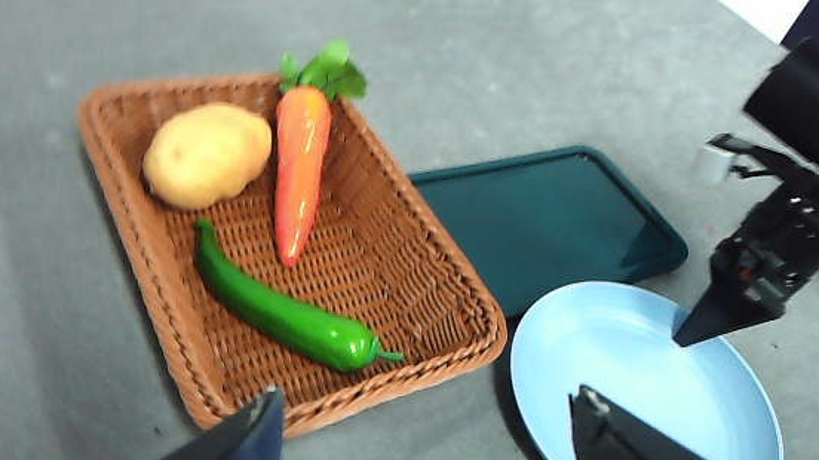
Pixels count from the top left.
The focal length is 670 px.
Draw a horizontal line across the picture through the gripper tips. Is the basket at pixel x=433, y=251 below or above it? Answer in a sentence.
The basket at pixel x=433, y=251 appears above the gripper tips in the picture.
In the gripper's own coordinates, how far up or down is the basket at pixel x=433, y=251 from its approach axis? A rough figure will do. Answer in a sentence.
The gripper's vertical error to the basket at pixel x=433, y=251, expressed in its own frame, is 7 cm down.
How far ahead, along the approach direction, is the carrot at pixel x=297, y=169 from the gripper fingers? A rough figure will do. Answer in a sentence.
Measured along the approach axis, the fingertips are short of the carrot at pixel x=297, y=169 by 36 cm.
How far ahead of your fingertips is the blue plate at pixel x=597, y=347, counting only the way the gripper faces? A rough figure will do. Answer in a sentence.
The forward offset of the blue plate at pixel x=597, y=347 from the gripper's fingertips along the gripper's axis is 34 cm.
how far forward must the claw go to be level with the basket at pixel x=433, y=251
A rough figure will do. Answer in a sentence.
The fingertips would draw level with the basket at pixel x=433, y=251 after a forward move of 31 cm.
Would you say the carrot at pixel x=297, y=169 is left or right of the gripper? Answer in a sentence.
Compared with the jaws, the carrot at pixel x=297, y=169 is off to the left.
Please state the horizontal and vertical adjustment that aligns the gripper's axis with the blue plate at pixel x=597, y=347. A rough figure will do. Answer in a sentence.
The sideways and vertical offset from the gripper's axis to the blue plate at pixel x=597, y=347 is 13 cm right and 16 cm down.
